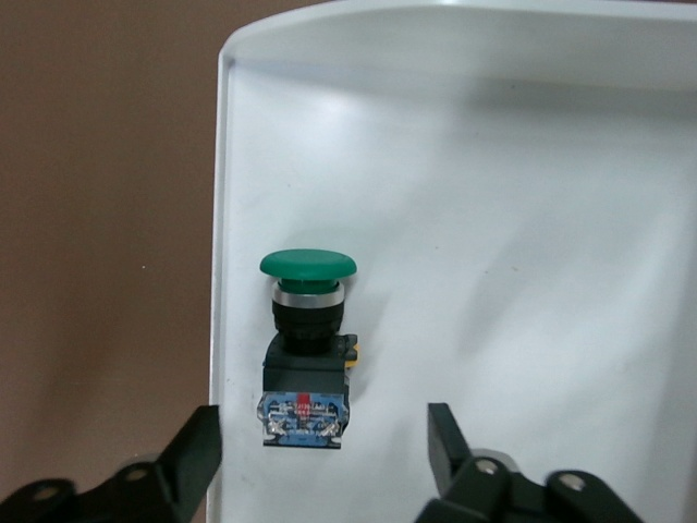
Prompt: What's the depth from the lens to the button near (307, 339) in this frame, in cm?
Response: 17.2 centimeters

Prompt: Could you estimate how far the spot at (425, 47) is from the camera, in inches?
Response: 6.7 inches

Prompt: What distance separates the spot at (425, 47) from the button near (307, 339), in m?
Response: 0.128 meters

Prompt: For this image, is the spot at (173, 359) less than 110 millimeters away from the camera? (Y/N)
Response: N

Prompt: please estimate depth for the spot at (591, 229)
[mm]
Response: 198 millimeters

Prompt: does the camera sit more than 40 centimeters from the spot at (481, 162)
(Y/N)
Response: N

